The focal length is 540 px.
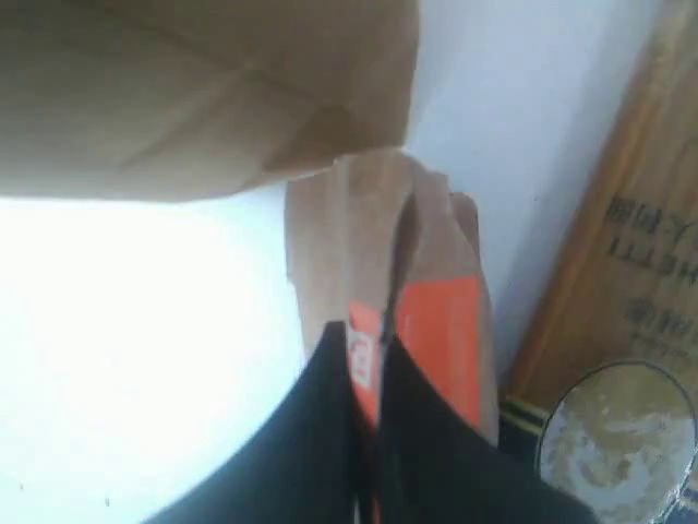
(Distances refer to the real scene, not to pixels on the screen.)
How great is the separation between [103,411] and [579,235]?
0.828ft

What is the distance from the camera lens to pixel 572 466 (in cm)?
21.7

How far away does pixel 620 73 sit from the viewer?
0.783 feet

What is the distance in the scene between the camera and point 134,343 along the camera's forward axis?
0.285 meters

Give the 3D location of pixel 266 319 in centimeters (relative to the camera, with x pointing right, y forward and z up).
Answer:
(-4.1, 26.9, -4.1)

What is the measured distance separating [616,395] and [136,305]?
231 mm

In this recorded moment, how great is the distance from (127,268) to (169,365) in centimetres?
5.7

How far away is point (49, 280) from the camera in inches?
11.85

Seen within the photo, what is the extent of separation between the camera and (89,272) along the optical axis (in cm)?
29.5

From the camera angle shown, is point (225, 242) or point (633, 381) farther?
point (225, 242)

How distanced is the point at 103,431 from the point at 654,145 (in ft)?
0.971

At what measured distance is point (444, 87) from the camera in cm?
25.8

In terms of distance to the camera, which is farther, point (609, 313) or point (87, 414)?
point (87, 414)

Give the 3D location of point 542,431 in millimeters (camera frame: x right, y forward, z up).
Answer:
(80, 221, -79)

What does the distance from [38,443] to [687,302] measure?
12.75 inches

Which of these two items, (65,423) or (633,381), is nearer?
(633,381)

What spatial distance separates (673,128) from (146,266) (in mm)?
253

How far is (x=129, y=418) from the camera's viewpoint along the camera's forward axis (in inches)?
11.16

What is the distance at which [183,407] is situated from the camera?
27.6cm

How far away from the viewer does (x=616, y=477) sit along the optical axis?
212 mm

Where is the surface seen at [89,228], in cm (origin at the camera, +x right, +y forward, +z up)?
(-14.1, 29.7, 0.5)
